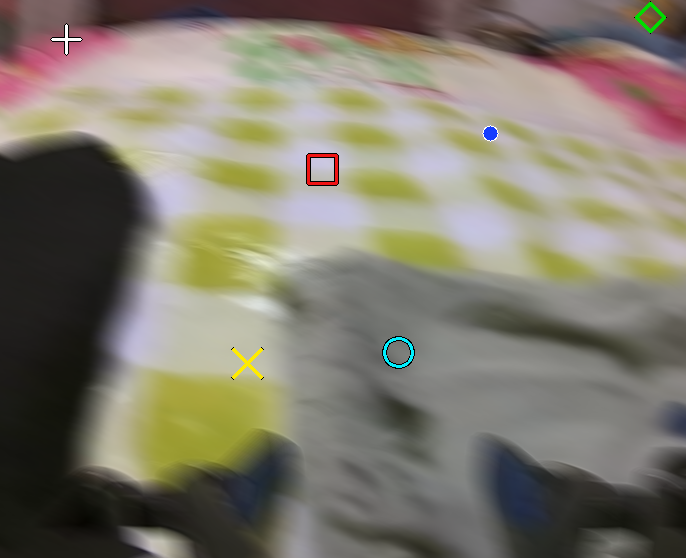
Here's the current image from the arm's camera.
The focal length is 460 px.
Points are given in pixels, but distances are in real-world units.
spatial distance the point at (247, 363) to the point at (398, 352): 6.4 centimetres
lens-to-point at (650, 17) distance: 124.2 centimetres
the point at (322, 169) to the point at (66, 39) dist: 110.5 centimetres
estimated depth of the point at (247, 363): 19.3 centimetres
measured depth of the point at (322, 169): 35.4 centimetres
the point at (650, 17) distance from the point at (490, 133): 147.9 centimetres
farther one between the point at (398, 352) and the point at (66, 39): The point at (66, 39)
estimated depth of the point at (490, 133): 49.5 centimetres
